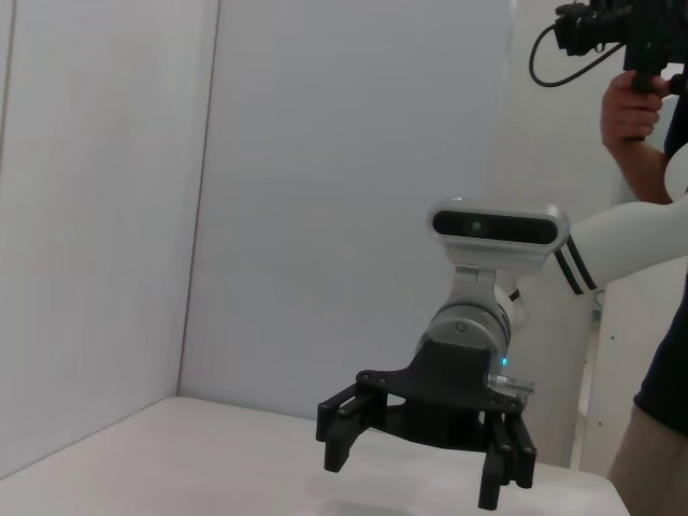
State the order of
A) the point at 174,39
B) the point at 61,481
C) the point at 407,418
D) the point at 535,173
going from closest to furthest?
the point at 407,418 → the point at 61,481 → the point at 174,39 → the point at 535,173

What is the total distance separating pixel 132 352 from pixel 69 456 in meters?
0.151

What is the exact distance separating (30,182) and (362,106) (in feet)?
1.391

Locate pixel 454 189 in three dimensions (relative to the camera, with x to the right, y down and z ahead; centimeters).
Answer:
(14.8, -9.0, 83.0)

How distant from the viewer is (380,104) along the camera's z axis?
2.767 feet

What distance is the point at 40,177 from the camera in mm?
592

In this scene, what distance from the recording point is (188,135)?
854mm

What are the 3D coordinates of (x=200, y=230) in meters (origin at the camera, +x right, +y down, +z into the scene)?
(-0.188, -0.042, 0.905)

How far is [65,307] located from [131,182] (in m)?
0.164

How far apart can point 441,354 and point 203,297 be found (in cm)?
53.0

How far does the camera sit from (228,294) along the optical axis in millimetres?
902

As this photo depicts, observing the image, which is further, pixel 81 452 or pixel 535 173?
pixel 535 173

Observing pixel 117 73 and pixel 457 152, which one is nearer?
pixel 117 73

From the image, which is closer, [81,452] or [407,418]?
[407,418]

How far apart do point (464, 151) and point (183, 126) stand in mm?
358

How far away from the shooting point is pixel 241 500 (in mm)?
617

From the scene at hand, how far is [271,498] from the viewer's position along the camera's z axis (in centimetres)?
63.0

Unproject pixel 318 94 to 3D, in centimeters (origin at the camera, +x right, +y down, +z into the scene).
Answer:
(-2.4, -21.9, 86.1)

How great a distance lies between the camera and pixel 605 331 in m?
1.710

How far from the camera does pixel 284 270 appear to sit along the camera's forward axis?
883 millimetres

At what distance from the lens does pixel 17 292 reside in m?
0.587

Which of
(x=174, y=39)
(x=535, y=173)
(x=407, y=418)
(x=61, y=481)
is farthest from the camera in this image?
(x=535, y=173)

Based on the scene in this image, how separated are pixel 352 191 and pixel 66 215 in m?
0.360
